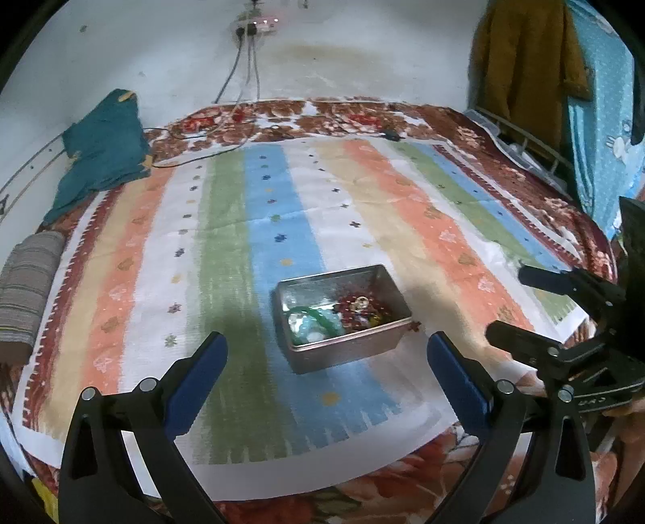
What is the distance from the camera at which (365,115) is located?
0.90 metres

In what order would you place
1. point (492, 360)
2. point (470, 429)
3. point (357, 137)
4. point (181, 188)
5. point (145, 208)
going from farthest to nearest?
point (357, 137), point (181, 188), point (145, 208), point (492, 360), point (470, 429)

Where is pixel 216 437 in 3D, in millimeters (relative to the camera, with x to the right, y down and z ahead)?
(-118, 183, 199)

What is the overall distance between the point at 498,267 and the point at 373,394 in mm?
378

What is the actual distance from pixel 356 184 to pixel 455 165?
1.568 feet

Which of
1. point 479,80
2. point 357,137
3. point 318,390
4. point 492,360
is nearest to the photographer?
point 318,390

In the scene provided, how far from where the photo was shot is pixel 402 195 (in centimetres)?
55.4

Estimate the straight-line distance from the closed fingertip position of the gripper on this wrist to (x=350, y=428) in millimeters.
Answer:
148

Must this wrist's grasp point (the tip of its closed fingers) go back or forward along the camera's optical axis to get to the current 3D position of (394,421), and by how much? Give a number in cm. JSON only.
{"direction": "forward", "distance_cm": 7.2}

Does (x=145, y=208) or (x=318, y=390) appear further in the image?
(x=145, y=208)

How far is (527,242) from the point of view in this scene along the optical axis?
0.49 meters

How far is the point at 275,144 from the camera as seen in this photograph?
28.39 inches

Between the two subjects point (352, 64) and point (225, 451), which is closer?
point (225, 451)

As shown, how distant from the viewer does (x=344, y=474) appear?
0.17 m

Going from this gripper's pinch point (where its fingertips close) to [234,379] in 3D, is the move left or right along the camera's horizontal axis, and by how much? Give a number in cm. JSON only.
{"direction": "left", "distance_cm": 10.8}

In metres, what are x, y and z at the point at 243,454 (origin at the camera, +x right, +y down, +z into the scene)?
(-0.083, 0.188, 0.184)

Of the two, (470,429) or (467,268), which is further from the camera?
(467,268)

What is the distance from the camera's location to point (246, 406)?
23.2 centimetres

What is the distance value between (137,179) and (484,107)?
162.4cm

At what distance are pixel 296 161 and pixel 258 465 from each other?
673mm

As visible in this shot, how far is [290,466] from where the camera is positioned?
0.575 ft

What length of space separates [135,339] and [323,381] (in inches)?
10.71

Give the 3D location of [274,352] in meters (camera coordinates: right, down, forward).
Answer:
(-0.064, 0.105, 0.287)

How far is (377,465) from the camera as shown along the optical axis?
0.549 feet

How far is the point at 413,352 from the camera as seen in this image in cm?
29.2

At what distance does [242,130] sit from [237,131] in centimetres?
2.0

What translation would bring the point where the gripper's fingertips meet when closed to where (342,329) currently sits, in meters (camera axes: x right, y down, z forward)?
(0.020, 0.048, 0.183)
